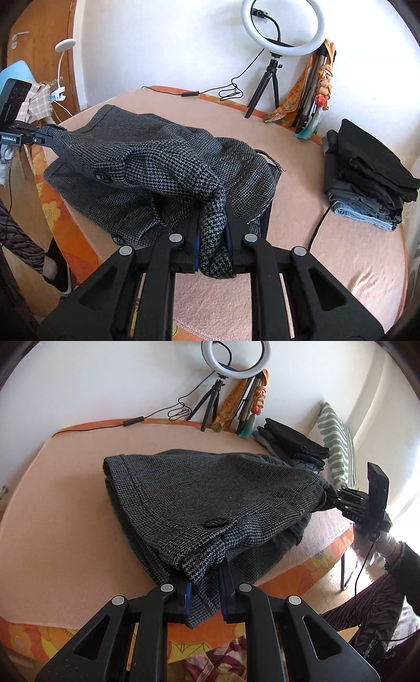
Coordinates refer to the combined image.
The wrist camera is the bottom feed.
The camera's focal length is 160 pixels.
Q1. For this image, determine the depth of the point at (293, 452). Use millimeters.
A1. 465 mm

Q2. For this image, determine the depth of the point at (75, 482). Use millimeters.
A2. 212 mm

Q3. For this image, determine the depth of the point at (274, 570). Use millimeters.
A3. 213 mm

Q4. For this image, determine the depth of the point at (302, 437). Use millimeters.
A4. 532 mm

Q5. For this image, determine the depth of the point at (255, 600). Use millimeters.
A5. 66 mm

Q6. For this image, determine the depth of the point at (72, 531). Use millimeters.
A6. 161 mm

